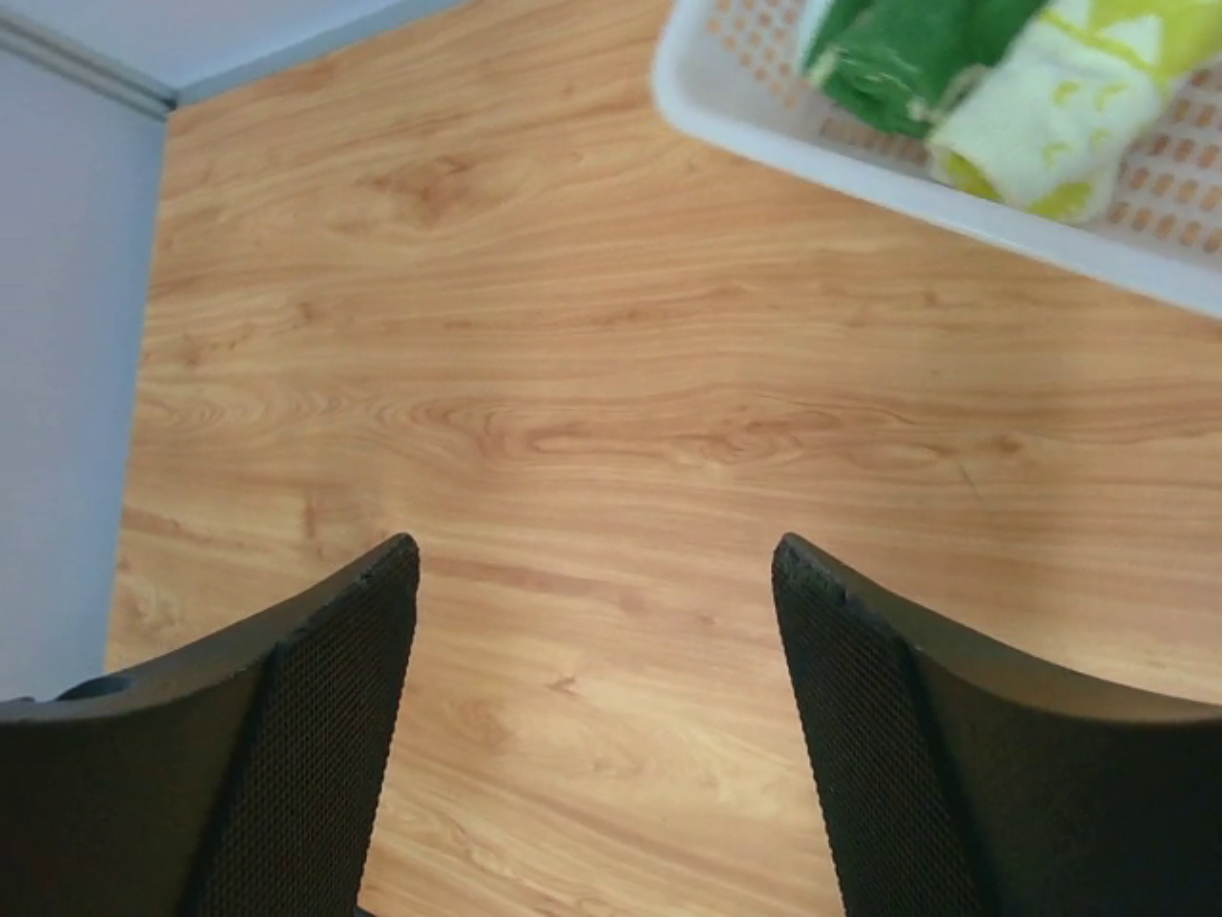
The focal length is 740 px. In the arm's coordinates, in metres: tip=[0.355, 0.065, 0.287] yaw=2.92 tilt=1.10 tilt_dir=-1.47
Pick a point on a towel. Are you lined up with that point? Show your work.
Towel: at (1037, 142)
Spot straight below the gripper: (879, 559)
Offset right in the picture ≈ 0.085 m
Offset up in the picture ≈ 0.165 m
Picture right, in the arm's axes = (cos(yaw), sin(yaw)) = (cos(2.92), sin(2.92)) = (-0.976, 0.220)
Picture up, in the arm's axes = (-sin(yaw), cos(yaw)) = (-0.220, -0.976)
Move = offset right × picture right + offset up × picture up = 0.085 × (-0.976, 0.220) + 0.165 × (-0.220, -0.976) = (-0.119, -0.142) m
Goal = tip + move = (0.355, 0.065) + (-0.119, -0.142) = (0.236, -0.077) m
Length of the move = √((-0.119)² + (-0.142)²) = 0.185 m
Lined up (within 0.02 m)? 0.185 ≥ 0.02, so no
